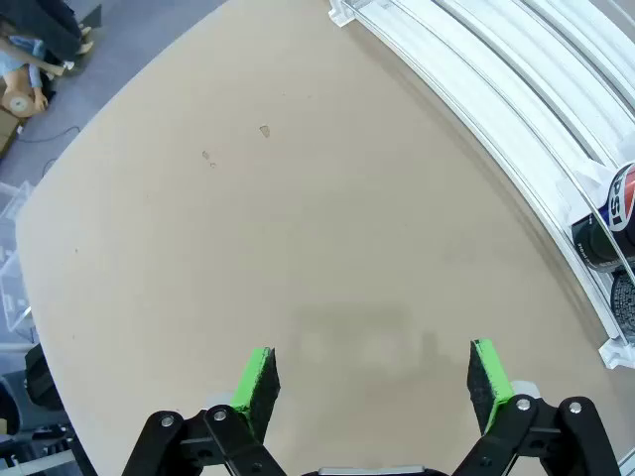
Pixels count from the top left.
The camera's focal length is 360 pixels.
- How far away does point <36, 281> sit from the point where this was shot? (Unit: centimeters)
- 35.2cm
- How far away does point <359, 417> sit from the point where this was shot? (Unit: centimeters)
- 23.8cm
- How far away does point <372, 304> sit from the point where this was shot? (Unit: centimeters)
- 24.8cm
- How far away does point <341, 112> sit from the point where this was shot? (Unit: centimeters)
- 27.5cm
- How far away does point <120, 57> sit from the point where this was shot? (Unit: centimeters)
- 161.2cm
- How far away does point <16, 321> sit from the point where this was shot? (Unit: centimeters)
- 137.5cm
